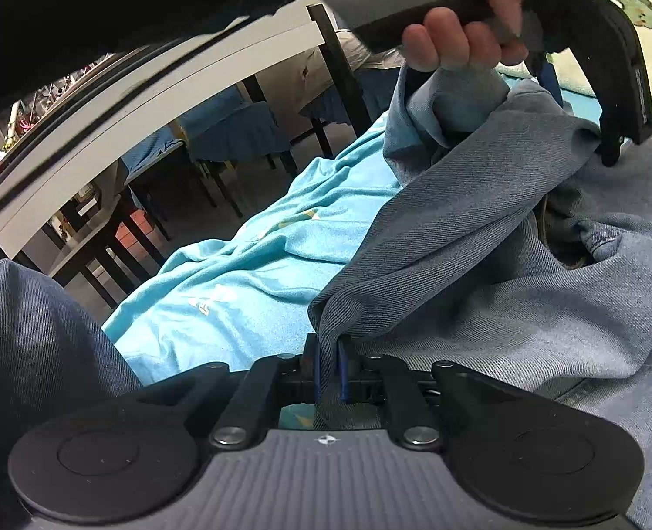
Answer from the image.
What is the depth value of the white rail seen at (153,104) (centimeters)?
Maybe 57.5 cm.

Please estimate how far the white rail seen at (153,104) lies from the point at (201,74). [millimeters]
It's about 126 mm.

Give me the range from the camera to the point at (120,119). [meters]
The camera is 0.544 m from the point at (120,119).

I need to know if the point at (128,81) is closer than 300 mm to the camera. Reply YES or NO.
NO

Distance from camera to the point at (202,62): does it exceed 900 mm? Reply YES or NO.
NO

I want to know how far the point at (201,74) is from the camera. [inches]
Maybe 23.7 in.

